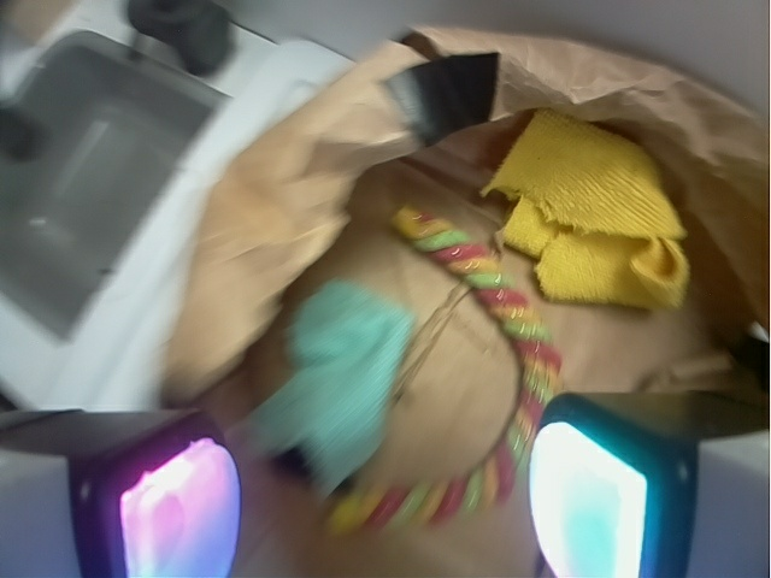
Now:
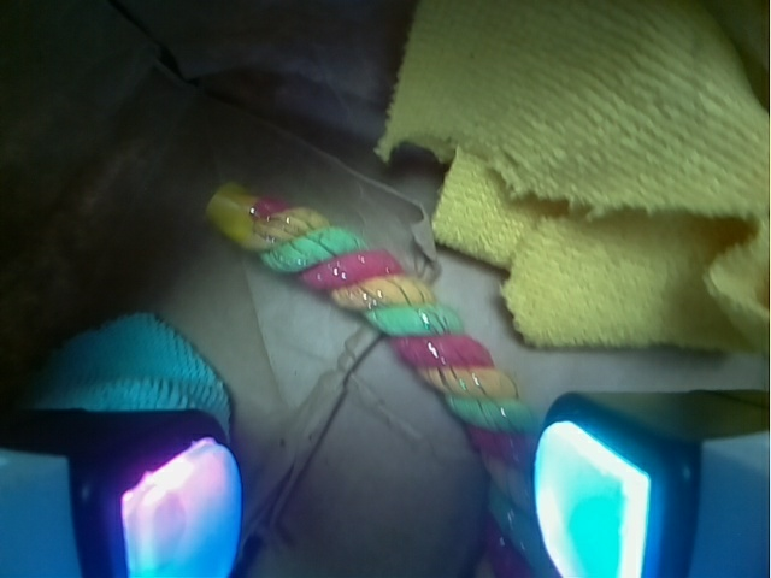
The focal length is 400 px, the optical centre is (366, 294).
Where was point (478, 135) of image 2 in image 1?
[535, 192]
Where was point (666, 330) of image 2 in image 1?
[616, 293]
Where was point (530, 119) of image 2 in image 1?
[560, 189]
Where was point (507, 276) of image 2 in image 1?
[538, 261]
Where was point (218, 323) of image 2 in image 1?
[375, 277]
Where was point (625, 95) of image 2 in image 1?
[601, 185]
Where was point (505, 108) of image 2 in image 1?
[550, 183]
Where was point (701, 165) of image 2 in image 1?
[630, 216]
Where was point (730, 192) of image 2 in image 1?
[641, 227]
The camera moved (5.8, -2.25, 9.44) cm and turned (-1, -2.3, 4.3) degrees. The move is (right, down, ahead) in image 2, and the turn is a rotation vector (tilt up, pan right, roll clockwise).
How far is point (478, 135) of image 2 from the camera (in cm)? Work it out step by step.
Same point in image 1: (535, 192)
Lens distortion: small
Without the rotation = (535, 192) rotated by (1, 2.3, -4.3) degrees = (546, 169)
Parallax in x = 546 - 478 = 68 px
Pixels from centre = 546 - 366 = 180 px
Depth = (focal length * move right - pixels from centre * move ahead) / parallax = (400 * 5.8 - 180 * 9.44) / 68 = (2320 - 1699.2) / 68 = 620.8 / 68 = 9.1 cm
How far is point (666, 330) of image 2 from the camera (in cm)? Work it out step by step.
Same point in image 1: (616, 293)
Lens distortion: too large to triangulate
Depth by eye: about 9.2 cm
